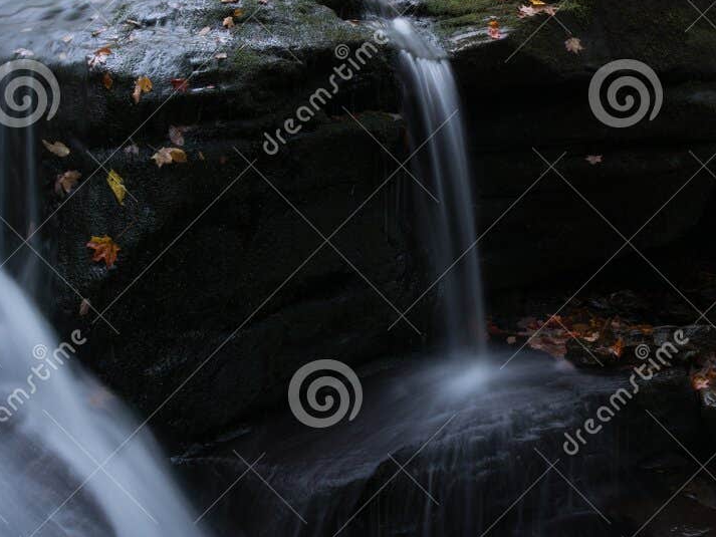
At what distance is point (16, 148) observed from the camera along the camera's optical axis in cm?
575

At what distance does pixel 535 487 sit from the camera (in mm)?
5933

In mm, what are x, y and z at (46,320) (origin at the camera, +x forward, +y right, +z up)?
(5736, -1923, -330)

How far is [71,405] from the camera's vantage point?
5.63m

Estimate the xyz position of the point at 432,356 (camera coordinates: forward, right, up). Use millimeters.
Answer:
(6802, 611, -704)

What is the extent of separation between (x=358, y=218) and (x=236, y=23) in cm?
153

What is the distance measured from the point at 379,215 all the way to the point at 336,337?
0.95 meters

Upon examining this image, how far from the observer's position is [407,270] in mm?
6552

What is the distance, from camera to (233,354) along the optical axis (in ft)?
19.3

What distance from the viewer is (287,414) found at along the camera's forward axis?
20.2 ft

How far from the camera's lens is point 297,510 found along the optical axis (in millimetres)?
5599

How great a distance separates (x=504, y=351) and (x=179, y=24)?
347 centimetres

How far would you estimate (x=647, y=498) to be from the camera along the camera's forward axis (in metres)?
5.92

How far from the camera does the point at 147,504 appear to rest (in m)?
5.58

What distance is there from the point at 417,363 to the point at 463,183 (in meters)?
1.46

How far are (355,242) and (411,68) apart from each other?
130 cm

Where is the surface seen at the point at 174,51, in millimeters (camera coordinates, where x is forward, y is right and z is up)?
(5505, -1103, 1339)

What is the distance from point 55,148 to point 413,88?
2.36 metres
